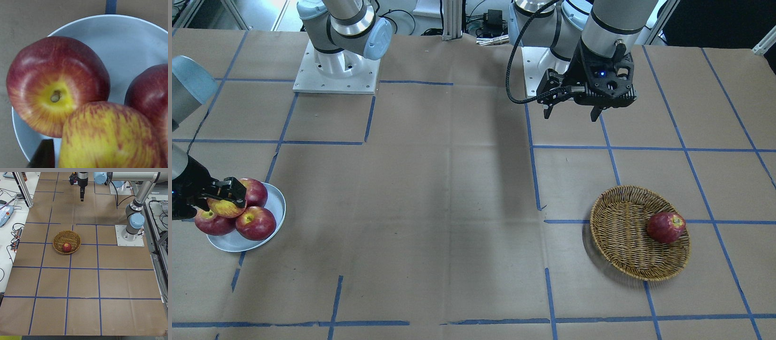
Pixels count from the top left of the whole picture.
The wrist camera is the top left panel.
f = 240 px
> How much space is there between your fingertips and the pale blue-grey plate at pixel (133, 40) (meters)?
0.096 m away.
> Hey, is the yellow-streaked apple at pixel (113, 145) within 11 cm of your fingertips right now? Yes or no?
Yes.
